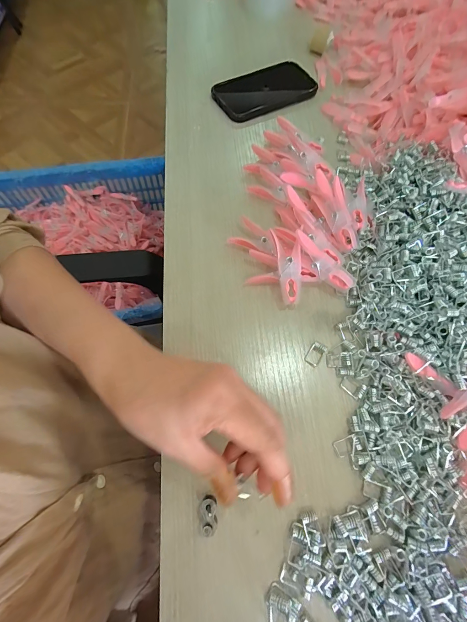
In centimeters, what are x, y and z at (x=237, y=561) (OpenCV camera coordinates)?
(0.3, 18.9, 22.2)

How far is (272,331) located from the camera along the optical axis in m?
0.294

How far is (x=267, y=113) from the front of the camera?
16.91 inches

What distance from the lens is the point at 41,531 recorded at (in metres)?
0.170

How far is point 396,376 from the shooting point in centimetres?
27.3

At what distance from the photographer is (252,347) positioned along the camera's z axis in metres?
0.285

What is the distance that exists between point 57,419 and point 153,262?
271 millimetres

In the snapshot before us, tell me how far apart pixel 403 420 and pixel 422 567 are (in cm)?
10.3

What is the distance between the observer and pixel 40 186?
0.807 m

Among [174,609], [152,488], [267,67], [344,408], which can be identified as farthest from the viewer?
[267,67]

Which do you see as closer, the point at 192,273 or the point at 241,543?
the point at 241,543

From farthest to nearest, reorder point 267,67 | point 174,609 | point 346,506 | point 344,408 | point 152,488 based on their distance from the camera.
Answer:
point 267,67 → point 152,488 → point 344,408 → point 346,506 → point 174,609

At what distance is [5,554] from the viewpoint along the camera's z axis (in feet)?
0.501

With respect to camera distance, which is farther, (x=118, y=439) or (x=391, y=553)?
(x=118, y=439)

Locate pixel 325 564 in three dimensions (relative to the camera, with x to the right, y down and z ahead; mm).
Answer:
(68, 189, 221)

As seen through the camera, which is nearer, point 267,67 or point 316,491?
point 316,491

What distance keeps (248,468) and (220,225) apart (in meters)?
0.250

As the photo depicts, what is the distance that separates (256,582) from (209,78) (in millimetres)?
585

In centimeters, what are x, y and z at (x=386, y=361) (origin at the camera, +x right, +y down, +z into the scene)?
(14.4, 4.8, 27.8)

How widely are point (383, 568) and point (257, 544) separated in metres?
0.096

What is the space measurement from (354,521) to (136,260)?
1.307 ft

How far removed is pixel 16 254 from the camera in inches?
10.09

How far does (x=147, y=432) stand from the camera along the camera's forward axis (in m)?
0.184
